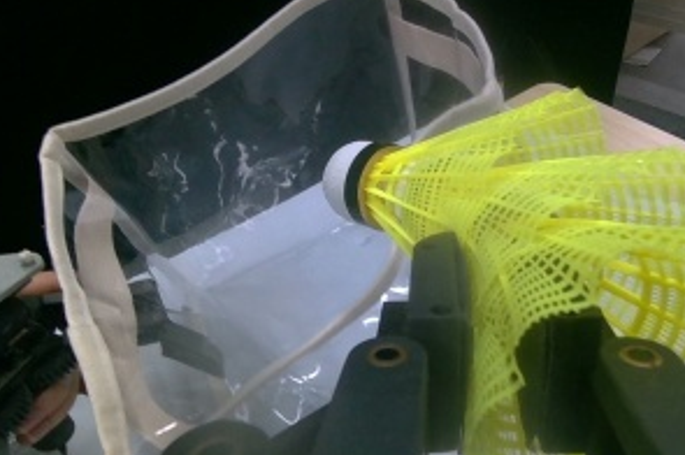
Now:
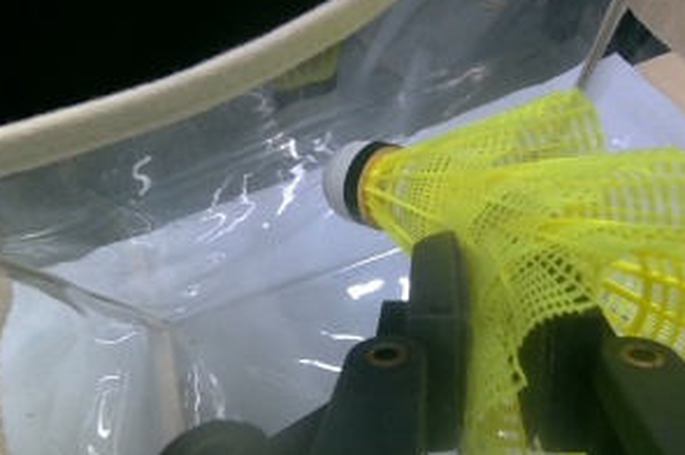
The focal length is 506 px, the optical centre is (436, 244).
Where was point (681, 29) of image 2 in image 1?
[416, 49]
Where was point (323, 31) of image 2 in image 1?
[221, 67]
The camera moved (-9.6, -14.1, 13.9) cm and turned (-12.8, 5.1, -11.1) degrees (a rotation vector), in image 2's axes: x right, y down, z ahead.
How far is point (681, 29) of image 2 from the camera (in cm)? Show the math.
Match in image 1: (416, 49)
Lens distortion: small
Without the rotation = (416, 49) rotated by (12.8, -5.1, 11.1) degrees = (420, -101)
Disparity in x = 420 − 681 = -261 px
Pixels from centre = 420 − 436 = -16 px
Depth = (focal length × move right − pixels from centre × move ahead) / disparity = (506 × (-9.6) − (-16) × 13.9) / (-261) = (-4857.6 − (-222.4)) / (-261) = -4635.2 / (-261) = 17.8 cm
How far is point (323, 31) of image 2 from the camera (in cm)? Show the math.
Match in image 1: (221, 67)
Lens distortion: small
Without the rotation = (221, 67) rotated by (12.8, -5.1, 11.1) degrees = (191, -136)
Disparity in y = -136 − 31 = -167 px
Pixels from centre = -136 − 244 = -380 px
Depth = (focal length × move down − pixels from centre × move ahead) / disparity = (506 × (-14.1) − (-380) × 13.9) / (-167) = (-7134.6 − (-5282)) / (-167) = -1852.6 / (-167) = 11.1 cm
